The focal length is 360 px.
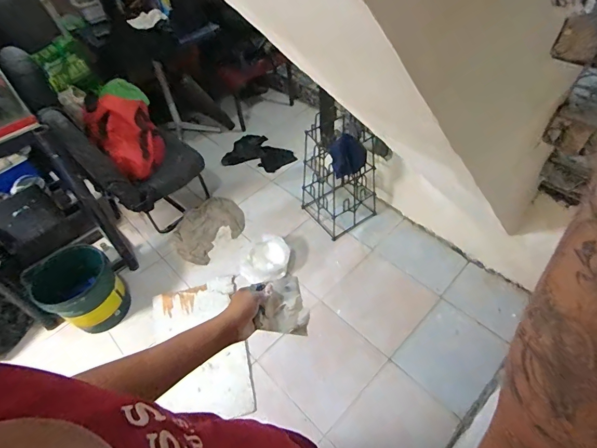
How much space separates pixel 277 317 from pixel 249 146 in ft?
6.656

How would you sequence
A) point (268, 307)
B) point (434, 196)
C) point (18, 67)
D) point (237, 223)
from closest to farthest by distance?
point (268, 307), point (18, 67), point (434, 196), point (237, 223)

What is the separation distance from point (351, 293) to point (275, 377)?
1.715 feet

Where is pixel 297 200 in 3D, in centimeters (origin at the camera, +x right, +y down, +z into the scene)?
(-0.3, -13.3, 206.2)

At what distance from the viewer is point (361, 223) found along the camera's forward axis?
1.957 metres

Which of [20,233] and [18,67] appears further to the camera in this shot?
[20,233]

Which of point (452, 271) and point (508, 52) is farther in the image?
point (452, 271)

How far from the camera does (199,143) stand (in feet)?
8.399

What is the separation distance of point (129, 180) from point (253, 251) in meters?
0.685

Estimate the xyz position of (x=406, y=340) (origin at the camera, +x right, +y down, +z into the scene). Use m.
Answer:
(0.472, 0.507, 1.560)

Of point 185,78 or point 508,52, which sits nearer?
point 508,52

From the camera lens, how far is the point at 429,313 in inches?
63.13

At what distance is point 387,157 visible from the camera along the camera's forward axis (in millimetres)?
1853

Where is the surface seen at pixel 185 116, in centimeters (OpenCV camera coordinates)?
(-84.3, -80.2, 267.2)

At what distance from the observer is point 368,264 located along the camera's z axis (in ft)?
5.950

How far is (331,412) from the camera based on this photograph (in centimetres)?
132.4

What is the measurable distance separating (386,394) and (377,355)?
0.147m

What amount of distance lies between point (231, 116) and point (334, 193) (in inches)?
47.13

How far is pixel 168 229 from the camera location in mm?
2041

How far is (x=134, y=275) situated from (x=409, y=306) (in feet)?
4.629

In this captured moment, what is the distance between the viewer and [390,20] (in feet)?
1.457

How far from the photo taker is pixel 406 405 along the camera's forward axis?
52.05 inches

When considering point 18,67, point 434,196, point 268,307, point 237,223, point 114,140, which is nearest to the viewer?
point 268,307
